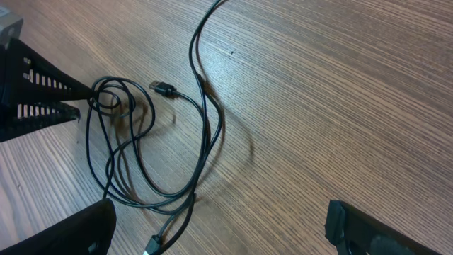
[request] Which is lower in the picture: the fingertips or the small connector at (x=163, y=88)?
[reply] the fingertips
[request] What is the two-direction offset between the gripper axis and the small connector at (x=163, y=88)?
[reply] 0.072 m to the left, then 0.002 m up
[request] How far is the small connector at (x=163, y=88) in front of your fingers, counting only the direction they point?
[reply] 0.188 m
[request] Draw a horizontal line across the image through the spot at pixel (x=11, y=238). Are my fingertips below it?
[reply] no
